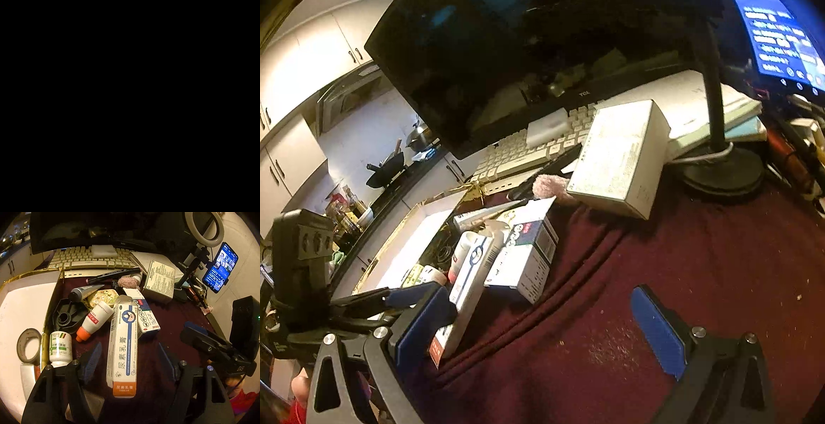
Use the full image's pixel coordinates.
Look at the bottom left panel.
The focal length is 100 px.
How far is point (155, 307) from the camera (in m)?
0.234
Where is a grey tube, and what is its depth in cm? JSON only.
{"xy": [84, 291], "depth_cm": 14.5}
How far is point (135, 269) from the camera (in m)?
0.237
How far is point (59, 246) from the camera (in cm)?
21.7
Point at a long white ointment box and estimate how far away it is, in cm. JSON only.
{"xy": [122, 347], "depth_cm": 12.1}
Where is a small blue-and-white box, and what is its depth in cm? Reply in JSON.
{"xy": [146, 316], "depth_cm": 16.2}
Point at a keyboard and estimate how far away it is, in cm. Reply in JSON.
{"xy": [91, 259], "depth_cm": 25.1}
